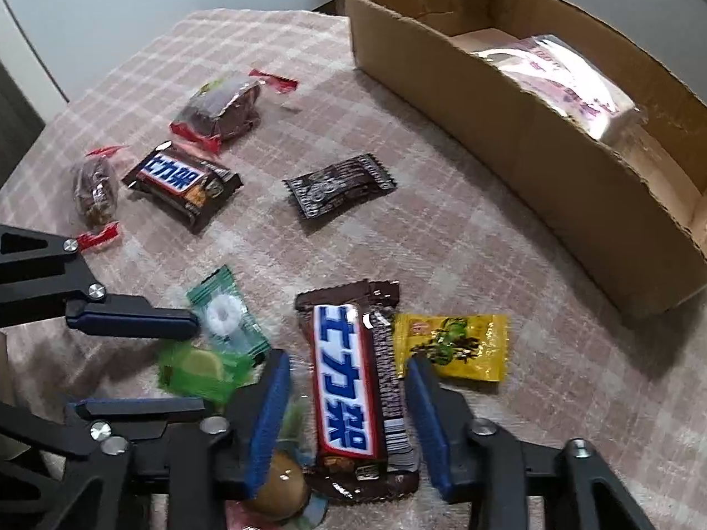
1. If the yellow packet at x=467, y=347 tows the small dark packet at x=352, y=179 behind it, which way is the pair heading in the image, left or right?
Right.
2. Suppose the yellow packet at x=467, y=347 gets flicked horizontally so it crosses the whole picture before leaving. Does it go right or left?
Left.
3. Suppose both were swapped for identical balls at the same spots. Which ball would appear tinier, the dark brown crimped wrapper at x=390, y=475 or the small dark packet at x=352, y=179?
The small dark packet.
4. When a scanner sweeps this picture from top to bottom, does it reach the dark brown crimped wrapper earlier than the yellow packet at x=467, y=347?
No.
